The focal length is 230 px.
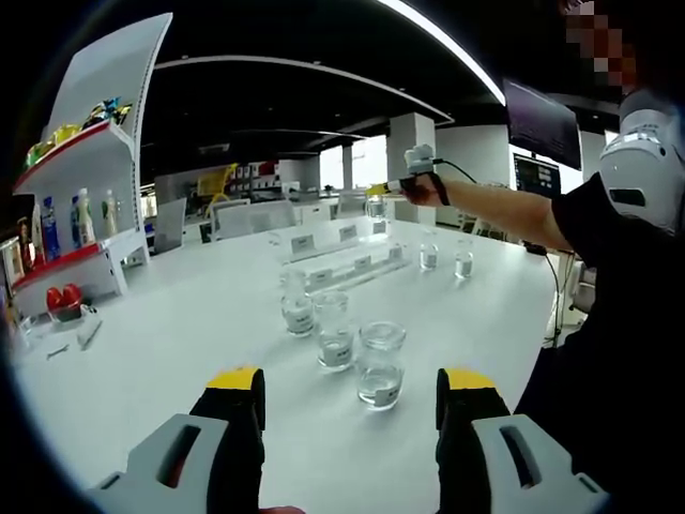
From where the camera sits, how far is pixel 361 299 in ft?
1.38

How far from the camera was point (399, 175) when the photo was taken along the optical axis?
4.41 meters

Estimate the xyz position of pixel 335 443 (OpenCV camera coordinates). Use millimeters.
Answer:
(-13, 165, 153)

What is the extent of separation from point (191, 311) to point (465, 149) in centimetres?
554.8

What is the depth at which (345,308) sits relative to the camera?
9.38 inches

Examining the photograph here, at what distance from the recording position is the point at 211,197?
7.201 ft

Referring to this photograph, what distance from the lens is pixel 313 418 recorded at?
182 mm

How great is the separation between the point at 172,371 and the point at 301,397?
191 millimetres

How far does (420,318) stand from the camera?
1.142ft

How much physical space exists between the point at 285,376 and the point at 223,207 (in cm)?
215.8

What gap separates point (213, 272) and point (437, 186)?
0.65m

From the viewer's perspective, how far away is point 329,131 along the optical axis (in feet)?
16.17

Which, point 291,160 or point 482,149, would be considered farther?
point 291,160

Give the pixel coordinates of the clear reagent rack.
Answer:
(340, 257)

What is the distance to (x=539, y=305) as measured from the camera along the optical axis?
33.3 centimetres

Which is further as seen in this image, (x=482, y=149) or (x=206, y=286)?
(x=482, y=149)

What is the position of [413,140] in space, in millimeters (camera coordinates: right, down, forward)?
(1274, -2369, 3931)

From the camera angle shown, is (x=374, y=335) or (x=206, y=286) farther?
(x=206, y=286)
